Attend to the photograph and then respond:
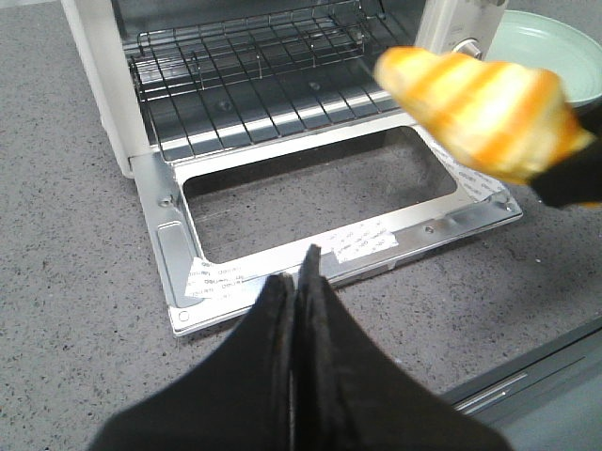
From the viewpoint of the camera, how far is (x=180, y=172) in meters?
0.38

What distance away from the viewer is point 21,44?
0.55 meters

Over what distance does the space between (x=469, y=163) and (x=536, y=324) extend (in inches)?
6.14

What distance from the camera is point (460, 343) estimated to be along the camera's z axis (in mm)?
337

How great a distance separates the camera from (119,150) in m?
0.36

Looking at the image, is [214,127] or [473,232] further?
[214,127]

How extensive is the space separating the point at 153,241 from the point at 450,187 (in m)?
0.25

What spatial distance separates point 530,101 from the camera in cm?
25.0

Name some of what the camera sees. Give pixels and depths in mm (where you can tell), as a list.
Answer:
- bread [480, 108]: 262 mm
- wire rack [254, 85]
- open door [310, 188]: 426 mm

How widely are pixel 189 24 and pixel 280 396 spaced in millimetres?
470

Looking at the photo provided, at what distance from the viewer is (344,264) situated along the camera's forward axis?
335 millimetres

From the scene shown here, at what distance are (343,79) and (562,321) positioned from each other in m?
0.29

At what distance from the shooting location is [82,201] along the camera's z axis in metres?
0.40

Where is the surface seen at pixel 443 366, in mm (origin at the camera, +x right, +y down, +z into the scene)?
(99, 114, 325)

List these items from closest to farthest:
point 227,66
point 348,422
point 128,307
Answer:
point 348,422
point 128,307
point 227,66

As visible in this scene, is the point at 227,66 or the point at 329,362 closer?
the point at 329,362

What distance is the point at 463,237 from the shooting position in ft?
1.19

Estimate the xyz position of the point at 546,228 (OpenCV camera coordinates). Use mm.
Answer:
(216, 21, 410)
